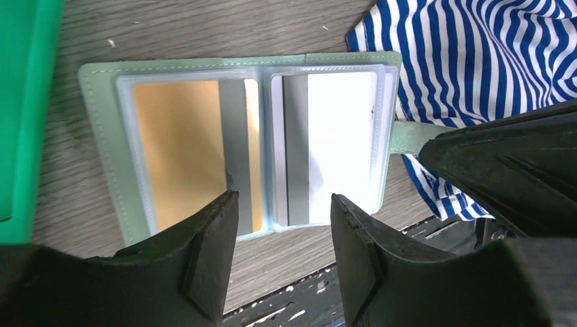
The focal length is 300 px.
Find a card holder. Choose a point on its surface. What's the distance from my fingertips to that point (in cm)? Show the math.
Where the fingertips would meet: at (283, 200), depth ≈ 14.9 cm
Card holder: at (267, 127), depth ≈ 14.7 cm
Ahead = object depth - fingertip depth = 14.7 - 14.9 = -0.2 cm
Right of the fingertips ≈ -0.8 cm
Down from the fingertips ≈ -3.7 cm
Distance = √(ahead² + right² + down²) = √((-0.2)² + (-0.8)² + (-3.7)²) = 3.8 cm
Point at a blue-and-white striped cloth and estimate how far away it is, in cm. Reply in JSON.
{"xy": [487, 50], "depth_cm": 17.4}
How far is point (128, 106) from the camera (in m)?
0.121
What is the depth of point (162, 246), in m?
0.082
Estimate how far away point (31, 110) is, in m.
0.093
